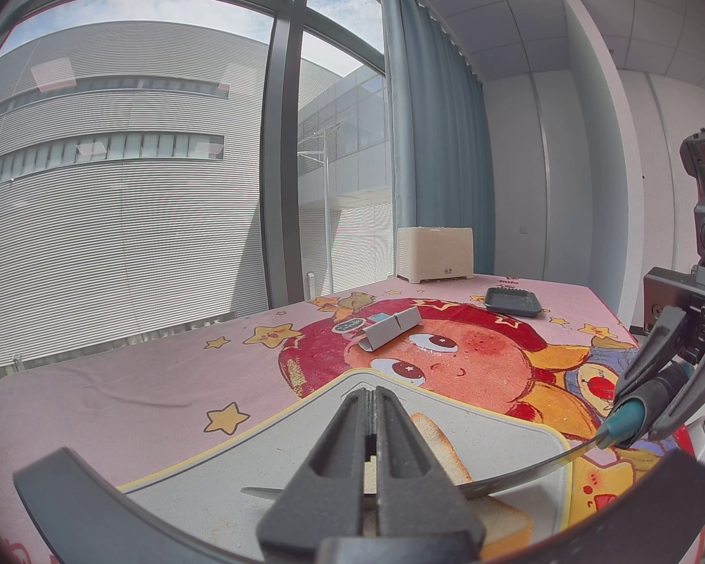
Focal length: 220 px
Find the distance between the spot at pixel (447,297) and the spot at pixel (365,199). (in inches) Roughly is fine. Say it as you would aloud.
thirty-three inches
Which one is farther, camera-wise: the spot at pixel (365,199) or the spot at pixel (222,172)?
the spot at pixel (365,199)
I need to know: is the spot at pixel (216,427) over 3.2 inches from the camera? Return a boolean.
true
